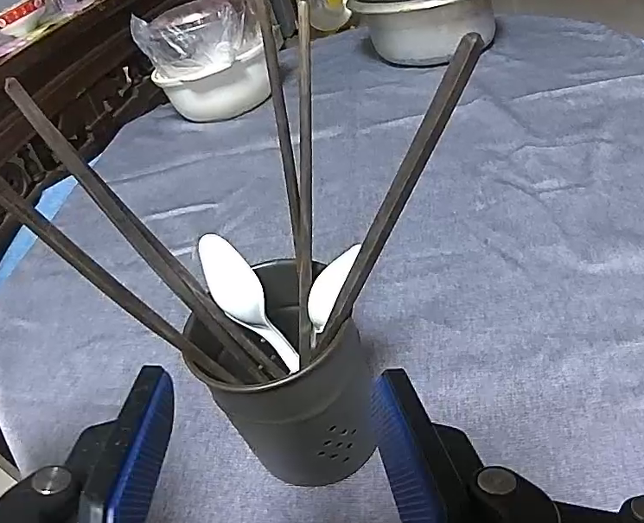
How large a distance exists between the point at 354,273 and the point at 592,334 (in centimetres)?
18.0

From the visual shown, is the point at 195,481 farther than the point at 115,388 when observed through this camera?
No

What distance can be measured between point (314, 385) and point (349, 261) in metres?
0.05

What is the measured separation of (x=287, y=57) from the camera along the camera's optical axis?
82.2 cm

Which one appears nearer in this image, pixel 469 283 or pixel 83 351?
pixel 469 283

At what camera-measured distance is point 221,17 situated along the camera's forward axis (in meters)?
0.61

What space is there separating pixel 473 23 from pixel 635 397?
514 millimetres

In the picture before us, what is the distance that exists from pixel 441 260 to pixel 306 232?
0.17m

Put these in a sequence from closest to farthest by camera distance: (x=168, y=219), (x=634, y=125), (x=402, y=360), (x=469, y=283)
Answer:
(x=402, y=360) < (x=469, y=283) < (x=634, y=125) < (x=168, y=219)

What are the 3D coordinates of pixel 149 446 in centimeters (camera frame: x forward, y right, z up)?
(10.0, -3.4, -3.8)

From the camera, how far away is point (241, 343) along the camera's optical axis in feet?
0.81

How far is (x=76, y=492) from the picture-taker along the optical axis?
79mm

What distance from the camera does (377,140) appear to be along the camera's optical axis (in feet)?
1.74

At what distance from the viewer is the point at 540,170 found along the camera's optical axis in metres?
0.42

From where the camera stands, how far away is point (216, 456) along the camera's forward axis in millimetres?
297

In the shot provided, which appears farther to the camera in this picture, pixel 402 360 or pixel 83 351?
pixel 83 351

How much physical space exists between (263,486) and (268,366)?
0.250 feet

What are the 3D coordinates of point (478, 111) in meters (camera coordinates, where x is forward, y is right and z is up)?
(0.522, 0.165, 0.153)

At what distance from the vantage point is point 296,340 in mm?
271

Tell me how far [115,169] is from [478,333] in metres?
0.52

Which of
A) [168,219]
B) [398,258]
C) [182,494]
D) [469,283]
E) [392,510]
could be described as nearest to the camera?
[392,510]

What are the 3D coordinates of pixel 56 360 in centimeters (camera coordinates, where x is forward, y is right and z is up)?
(39.7, -21.8, -8.5)

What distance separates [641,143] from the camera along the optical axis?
1.353ft
